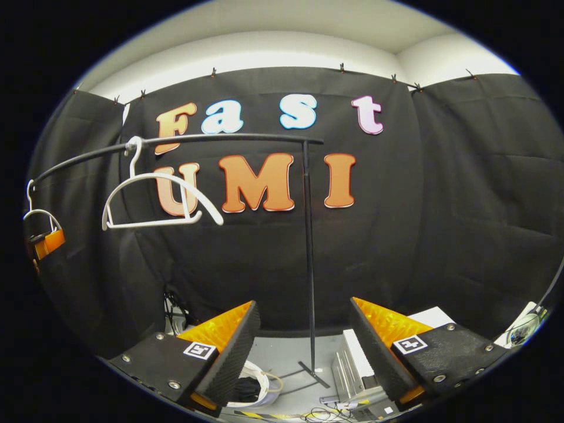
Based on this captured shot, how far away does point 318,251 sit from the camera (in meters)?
1.03

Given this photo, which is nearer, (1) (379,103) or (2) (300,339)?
(1) (379,103)

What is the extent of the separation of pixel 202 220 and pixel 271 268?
512mm

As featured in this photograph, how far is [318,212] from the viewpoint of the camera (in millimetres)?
1002

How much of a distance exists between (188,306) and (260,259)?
81.2 cm

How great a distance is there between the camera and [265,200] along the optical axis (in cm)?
99.9

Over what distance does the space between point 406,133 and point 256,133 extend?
0.94m

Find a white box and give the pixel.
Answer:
(358, 364)

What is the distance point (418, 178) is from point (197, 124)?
1434 mm

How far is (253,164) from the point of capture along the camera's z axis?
97.4 centimetres

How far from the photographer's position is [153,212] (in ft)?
3.40

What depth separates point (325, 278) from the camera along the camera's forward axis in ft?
3.45

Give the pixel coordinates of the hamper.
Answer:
[264, 390]

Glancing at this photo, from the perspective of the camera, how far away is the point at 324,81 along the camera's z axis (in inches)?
36.05

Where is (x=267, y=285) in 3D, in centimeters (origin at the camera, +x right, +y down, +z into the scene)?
(-10.0, 52.1, 107.7)

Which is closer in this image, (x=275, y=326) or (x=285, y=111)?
(x=285, y=111)

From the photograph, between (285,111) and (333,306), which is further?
(333,306)

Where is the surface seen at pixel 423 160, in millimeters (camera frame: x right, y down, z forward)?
(920, -398, 929)

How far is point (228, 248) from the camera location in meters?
1.05
